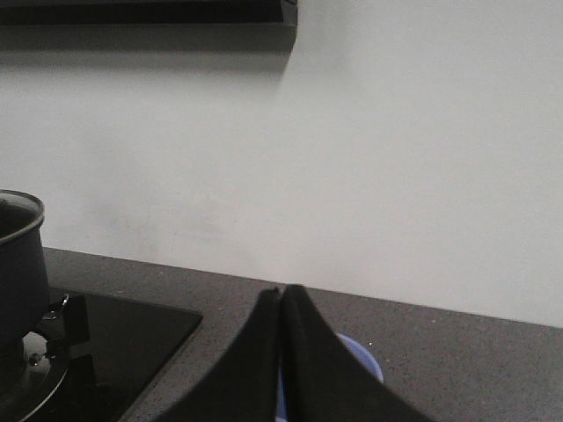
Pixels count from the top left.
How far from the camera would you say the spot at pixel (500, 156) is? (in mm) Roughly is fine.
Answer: As far as I can tell, the spot at pixel (500, 156) is 445 millimeters from the camera.
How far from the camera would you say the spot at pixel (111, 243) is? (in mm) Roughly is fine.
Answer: As far as I can tell, the spot at pixel (111, 243) is 626 millimeters from the camera.
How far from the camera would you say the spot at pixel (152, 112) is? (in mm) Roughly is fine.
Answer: As far as I can tell, the spot at pixel (152, 112) is 556 millimeters from the camera.
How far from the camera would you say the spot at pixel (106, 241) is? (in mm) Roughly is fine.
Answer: As far as I can tell, the spot at pixel (106, 241) is 628 millimeters from the camera.
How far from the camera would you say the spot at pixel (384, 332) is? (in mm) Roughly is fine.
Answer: As far as I can tell, the spot at pixel (384, 332) is 465 millimeters from the camera.
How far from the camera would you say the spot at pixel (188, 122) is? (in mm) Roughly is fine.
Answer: As far as I can tell, the spot at pixel (188, 122) is 545 millimeters from the camera.
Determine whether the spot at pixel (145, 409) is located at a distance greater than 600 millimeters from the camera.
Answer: no
